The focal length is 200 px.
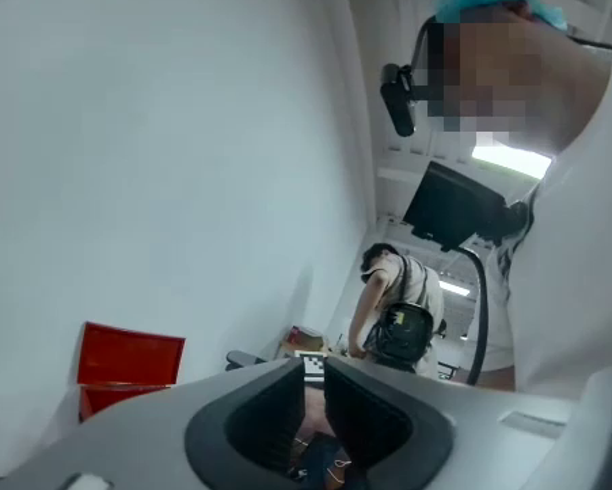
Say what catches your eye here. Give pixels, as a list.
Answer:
- box [126, 373]

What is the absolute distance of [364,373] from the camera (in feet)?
0.266

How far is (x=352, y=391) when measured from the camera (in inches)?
2.98

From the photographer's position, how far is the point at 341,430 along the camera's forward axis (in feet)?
0.265

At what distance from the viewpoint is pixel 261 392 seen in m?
0.070

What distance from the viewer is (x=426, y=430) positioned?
38mm

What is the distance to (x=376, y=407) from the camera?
0.060 metres

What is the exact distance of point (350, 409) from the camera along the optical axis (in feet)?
0.247

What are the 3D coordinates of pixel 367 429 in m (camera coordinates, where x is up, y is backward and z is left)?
(-0.076, -0.063, -0.024)

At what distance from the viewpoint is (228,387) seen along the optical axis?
69 mm

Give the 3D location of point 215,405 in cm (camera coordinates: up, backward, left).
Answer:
(-5.5, -5.6, 3.3)
